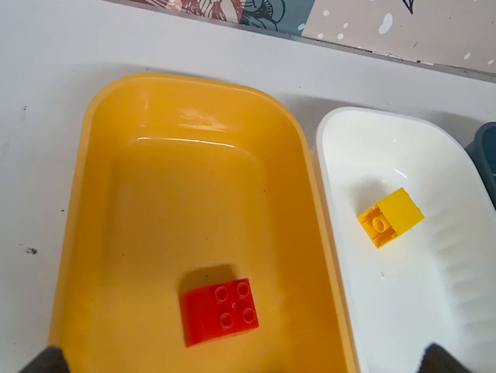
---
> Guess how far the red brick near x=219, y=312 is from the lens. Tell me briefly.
Approximately 0.242 meters.
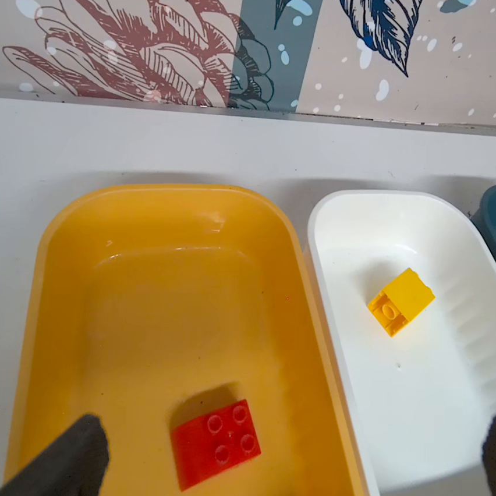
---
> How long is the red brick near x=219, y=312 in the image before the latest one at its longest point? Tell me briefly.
About 0.049 meters.
